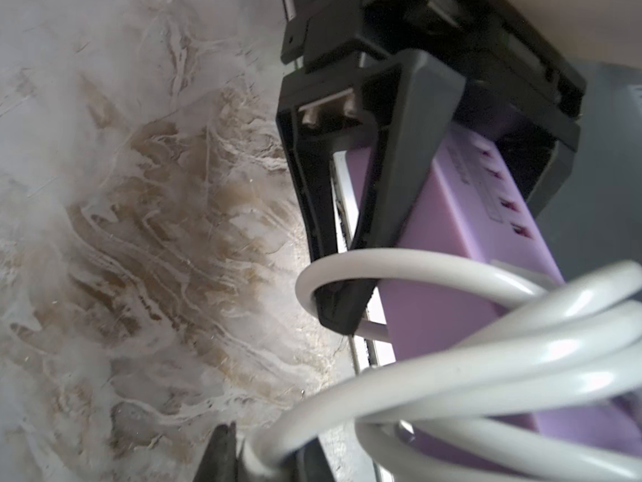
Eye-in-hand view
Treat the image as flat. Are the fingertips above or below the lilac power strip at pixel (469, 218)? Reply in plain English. The fingertips appear below the lilac power strip at pixel (469, 218) in the image.
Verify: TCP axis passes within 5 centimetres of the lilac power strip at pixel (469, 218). no
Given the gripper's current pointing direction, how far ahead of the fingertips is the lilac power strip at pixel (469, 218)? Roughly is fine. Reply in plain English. The along-axis distance from the fingertips to the lilac power strip at pixel (469, 218) works out to 3 centimetres.
